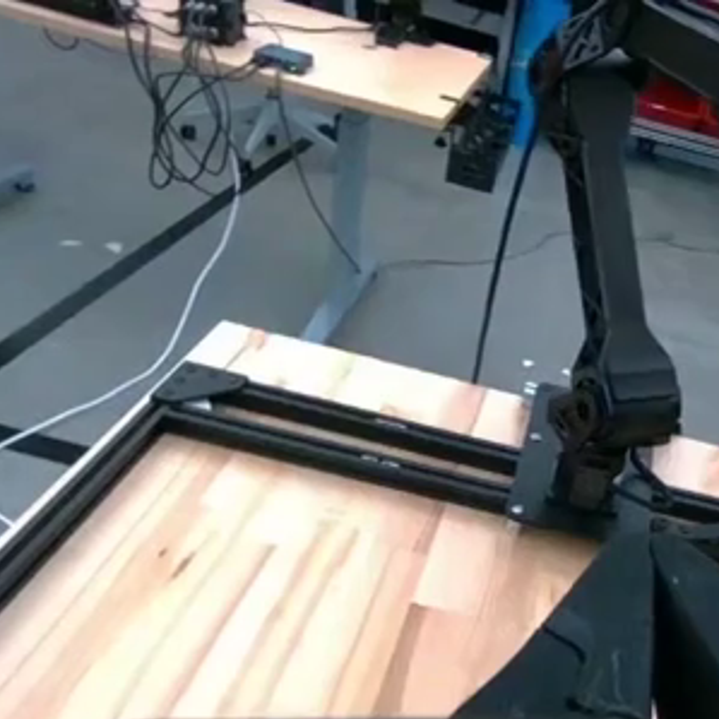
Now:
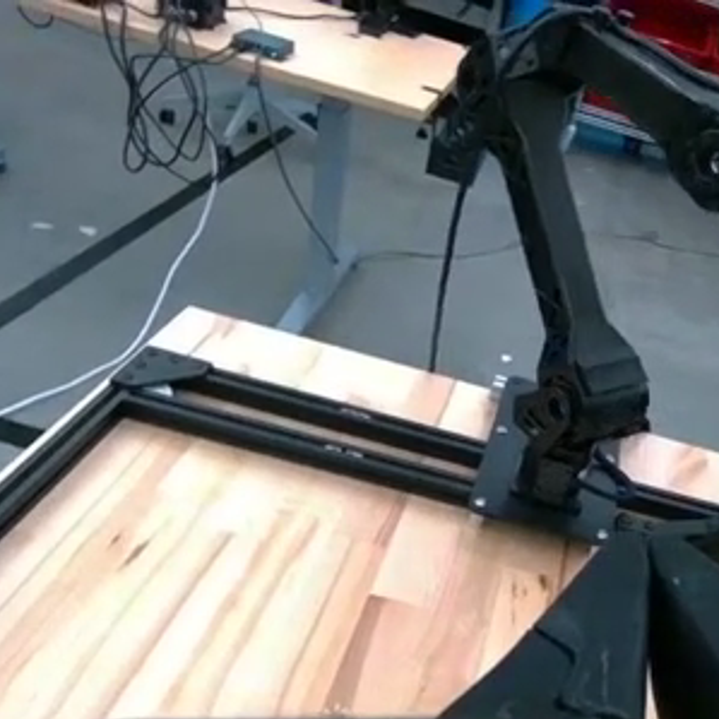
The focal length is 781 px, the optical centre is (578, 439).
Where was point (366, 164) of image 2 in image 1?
[385, 174]
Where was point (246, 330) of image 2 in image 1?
[279, 343]
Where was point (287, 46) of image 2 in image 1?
[306, 60]
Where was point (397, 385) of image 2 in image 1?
[431, 395]
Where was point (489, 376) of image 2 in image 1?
[519, 383]
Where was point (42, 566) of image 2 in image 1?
[92, 581]
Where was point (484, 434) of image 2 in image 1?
[518, 441]
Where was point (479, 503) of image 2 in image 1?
[516, 510]
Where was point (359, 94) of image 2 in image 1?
[378, 105]
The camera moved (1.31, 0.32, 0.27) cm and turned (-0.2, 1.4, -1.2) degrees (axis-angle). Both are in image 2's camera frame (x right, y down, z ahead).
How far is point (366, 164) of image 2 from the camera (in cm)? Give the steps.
In image 1: (385, 174)
Lens distortion: small
Without the rotation = (385, 174) rotated by (0.2, -1.4, 1.2) degrees = (370, 165)
Disparity in x = 370 - 366 = 4 px, too small to triangulate
Depth by eye ≈ 338.2 cm
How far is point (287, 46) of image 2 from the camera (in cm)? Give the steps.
In image 1: (306, 60)
Lens distortion: small
Without the rotation = (306, 60) rotated by (0.2, -1.4, 1.2) degrees = (292, 47)
Disparity in x = 292 - 287 = 5 px, too small to triangulate
Depth by eye ≈ 182.6 cm
